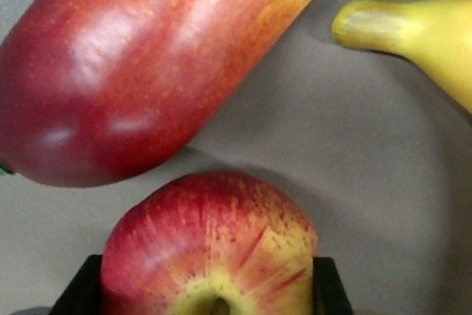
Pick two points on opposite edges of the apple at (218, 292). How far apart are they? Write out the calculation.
Physical span ≈ 5.8 cm
Opposite edges: (103, 292), (312, 292)
Span in the image = 312 − 103 = 209 px
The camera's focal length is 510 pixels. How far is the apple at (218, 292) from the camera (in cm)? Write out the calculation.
Depth = focal length × physical span / span in the image = 510 × 5.8 / 209 = 14.2 cm
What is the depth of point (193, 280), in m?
0.135
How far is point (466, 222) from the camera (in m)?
0.199
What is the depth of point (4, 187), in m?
0.201
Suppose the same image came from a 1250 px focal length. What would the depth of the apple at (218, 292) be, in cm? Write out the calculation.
Depth = focal length × physical span / span in the image = 1250 × 5.8 / 209 = 34.7 cm
